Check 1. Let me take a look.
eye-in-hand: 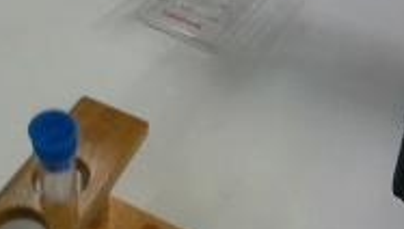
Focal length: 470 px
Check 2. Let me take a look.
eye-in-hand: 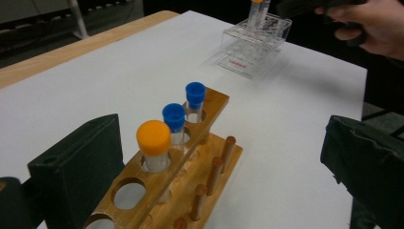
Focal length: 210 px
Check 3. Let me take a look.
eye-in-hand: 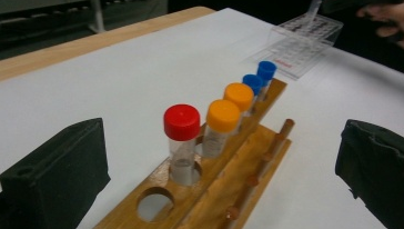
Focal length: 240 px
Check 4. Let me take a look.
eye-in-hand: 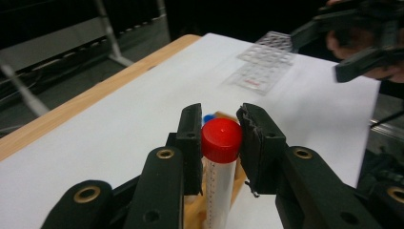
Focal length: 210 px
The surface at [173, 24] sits 159cm from the camera.
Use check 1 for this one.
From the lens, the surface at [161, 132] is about 32cm away.
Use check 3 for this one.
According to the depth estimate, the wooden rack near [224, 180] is 24cm from the camera.
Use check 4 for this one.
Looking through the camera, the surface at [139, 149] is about 37cm away.
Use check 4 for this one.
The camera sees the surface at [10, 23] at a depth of 133cm.
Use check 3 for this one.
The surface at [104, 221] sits 13cm from the camera.
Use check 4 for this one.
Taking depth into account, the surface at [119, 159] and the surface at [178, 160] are 32cm apart.
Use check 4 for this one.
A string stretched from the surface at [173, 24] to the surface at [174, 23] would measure 2cm.
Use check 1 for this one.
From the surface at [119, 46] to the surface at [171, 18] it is 5cm.
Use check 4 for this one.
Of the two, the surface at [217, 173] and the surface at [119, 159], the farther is the surface at [119, 159].
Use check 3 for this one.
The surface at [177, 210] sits 14cm from the camera.
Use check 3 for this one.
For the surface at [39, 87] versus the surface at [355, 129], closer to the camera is the surface at [355, 129].
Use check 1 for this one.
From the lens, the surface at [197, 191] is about 30cm away.
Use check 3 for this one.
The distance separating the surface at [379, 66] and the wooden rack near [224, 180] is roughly 50cm.
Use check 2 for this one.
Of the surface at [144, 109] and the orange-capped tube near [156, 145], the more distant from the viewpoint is the surface at [144, 109].
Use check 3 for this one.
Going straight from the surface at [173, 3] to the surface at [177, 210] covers 164cm.
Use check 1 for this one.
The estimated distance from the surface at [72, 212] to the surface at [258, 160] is 17cm.
